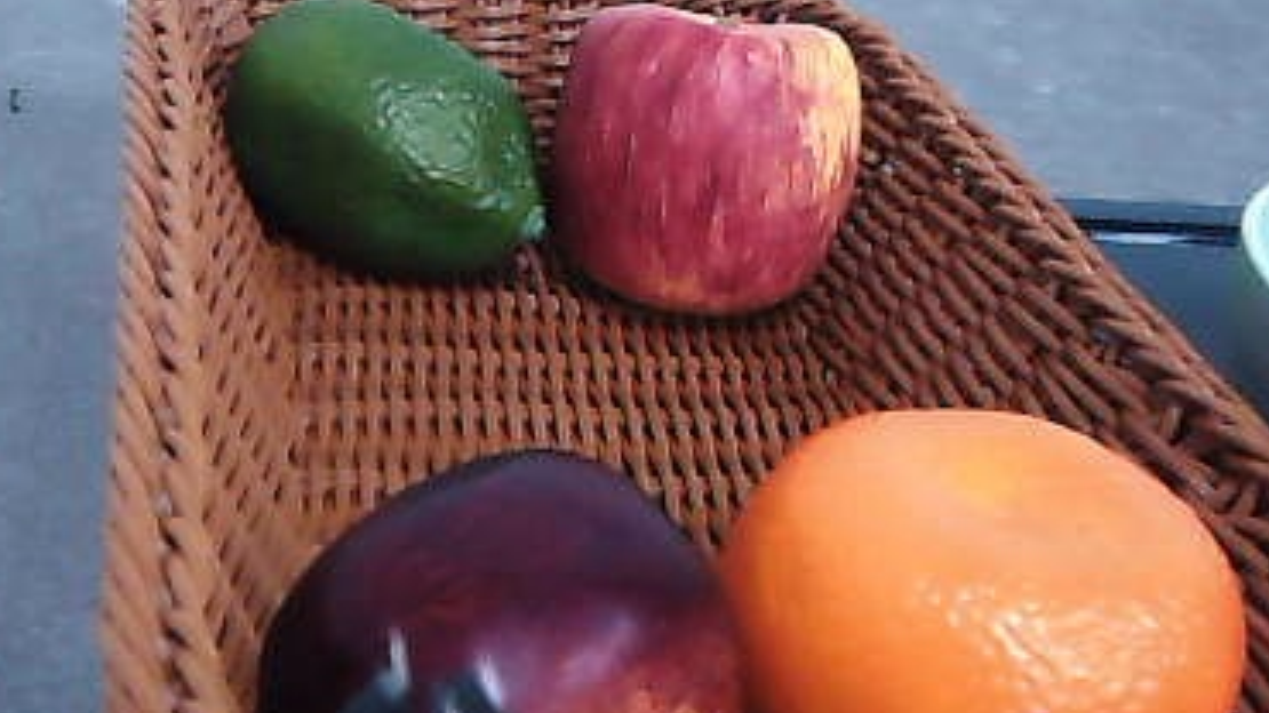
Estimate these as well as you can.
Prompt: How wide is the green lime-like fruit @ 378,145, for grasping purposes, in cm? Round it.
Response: 8 cm

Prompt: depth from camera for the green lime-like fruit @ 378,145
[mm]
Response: 346 mm

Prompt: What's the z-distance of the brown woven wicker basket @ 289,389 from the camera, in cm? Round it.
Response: 33 cm

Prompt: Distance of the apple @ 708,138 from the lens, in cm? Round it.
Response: 33 cm

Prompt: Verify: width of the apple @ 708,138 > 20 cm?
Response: No

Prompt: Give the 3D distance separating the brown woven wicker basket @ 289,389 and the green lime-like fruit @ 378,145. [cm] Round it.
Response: 6 cm

